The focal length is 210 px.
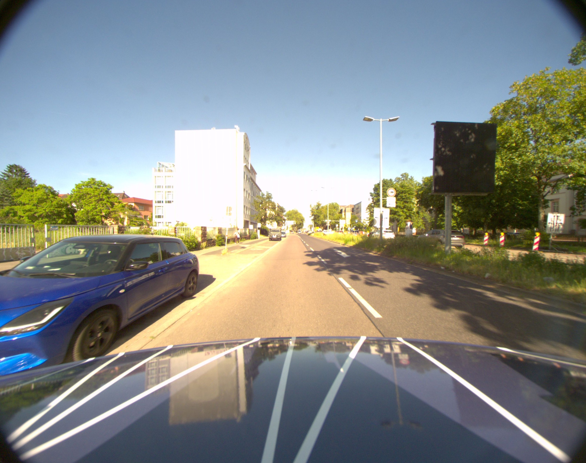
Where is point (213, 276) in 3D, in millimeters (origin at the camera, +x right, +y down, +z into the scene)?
(-2986, 1587, 7671)

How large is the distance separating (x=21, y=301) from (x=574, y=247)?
29.4 meters

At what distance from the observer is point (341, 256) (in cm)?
1224

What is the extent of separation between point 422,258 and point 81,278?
10514 mm

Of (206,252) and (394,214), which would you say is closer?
(206,252)

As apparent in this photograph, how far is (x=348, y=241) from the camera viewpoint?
1998cm

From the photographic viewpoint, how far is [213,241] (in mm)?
18403

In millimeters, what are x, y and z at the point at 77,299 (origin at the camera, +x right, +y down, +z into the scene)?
(-2579, 780, 2454)

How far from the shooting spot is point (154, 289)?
3637 millimetres

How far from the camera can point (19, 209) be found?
4469cm

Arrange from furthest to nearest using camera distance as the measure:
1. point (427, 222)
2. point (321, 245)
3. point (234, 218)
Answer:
1. point (427, 222)
2. point (234, 218)
3. point (321, 245)

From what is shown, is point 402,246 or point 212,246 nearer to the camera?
point 402,246

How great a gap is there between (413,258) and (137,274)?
9.68 meters

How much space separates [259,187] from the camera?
68212mm

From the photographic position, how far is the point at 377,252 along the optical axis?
1275 cm

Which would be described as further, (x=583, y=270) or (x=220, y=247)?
(x=220, y=247)

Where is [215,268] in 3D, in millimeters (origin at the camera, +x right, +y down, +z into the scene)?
(-3552, 1550, 9238)

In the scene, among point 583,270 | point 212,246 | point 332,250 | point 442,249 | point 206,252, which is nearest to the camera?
point 583,270

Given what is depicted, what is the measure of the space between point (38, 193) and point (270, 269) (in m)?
68.4

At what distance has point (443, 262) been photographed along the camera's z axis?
7806mm

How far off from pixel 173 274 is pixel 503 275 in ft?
27.3

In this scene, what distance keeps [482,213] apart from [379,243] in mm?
19788

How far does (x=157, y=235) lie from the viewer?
641 inches
